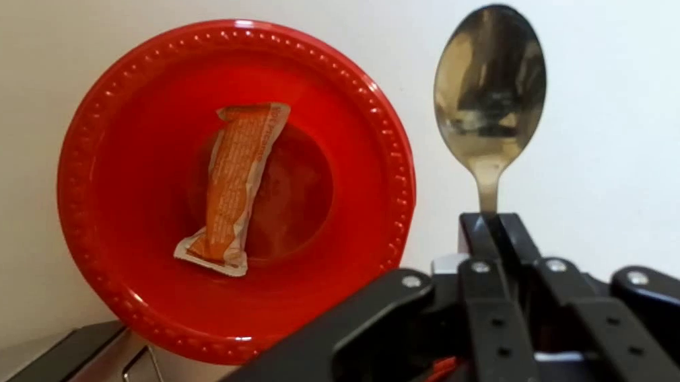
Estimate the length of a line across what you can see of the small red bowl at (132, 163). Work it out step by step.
Physical size ≈ 14.5 cm
Edge pixels: (82, 272), (377, 86)
Apparent size = √((377 − 82)² + (272 − 86)²) = 349 px
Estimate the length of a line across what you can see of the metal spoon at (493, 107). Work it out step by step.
Physical size ≈ 3.9 cm
Edge pixels: (435, 78), (535, 128)
Apparent size = √((535 − 435)² + (128 − 78)²) = 112 px
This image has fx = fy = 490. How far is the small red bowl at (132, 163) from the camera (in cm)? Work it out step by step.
Depth = focal length × physical size / apparent size = 490 × 14.5 / 349 = 20.4 cm
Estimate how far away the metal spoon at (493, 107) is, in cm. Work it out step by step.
Depth = focal length × physical size / apparent size = 490 × 3.9 / 112 = 17.1 cm
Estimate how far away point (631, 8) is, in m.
0.274
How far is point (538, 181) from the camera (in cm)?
27.7
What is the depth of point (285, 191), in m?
0.259
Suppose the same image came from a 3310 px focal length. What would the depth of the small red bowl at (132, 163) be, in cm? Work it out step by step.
Depth = focal length × physical size / apparent size = 3310 × 14.5 / 349 = 137.5 cm
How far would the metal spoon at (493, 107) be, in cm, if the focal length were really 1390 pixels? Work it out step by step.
Depth = focal length × physical size / apparent size = 1390 × 3.9 / 112 = 48.4 cm
